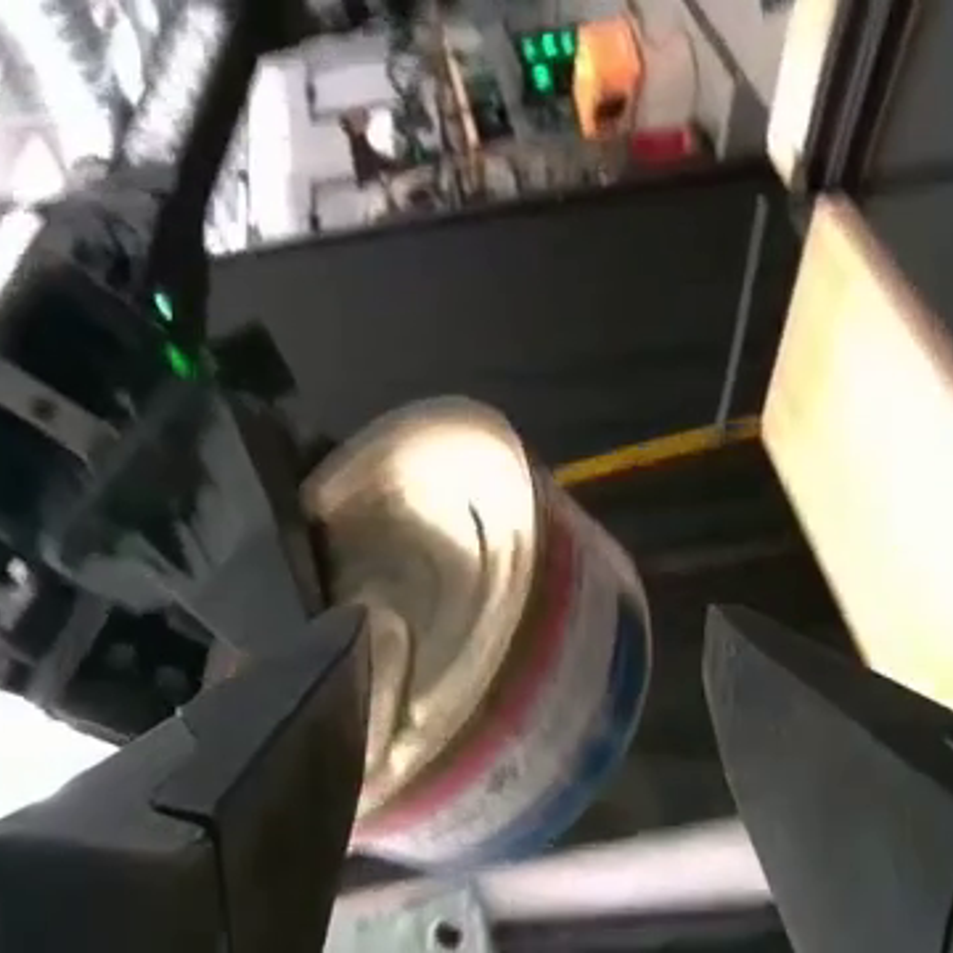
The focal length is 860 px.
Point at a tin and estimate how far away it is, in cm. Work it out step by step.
Position in the image: (488, 578)
Edge pixels: (454, 399), (518, 855)
Apparent size = √((518 - 454)² + (855 - 399)²) = 460 px
Physical size ≈ 8.7 cm
Distance from the camera = focal length × physical size / apparent size = 860 × 8.7 / 460 = 16.3 cm
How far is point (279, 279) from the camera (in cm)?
197.7
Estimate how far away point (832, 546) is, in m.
0.571
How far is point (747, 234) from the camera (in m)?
2.044
